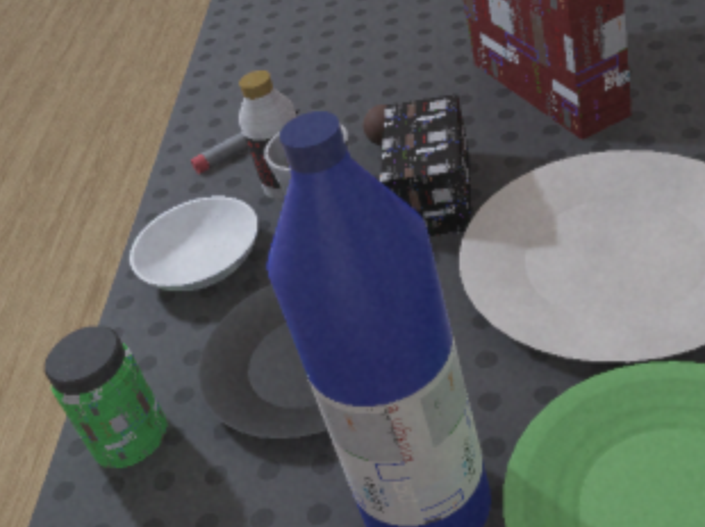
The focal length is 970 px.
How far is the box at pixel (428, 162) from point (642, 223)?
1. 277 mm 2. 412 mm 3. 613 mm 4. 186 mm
4
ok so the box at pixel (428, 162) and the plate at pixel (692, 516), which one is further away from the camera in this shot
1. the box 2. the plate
1
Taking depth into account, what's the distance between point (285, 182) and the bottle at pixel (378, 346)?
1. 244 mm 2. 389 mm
2
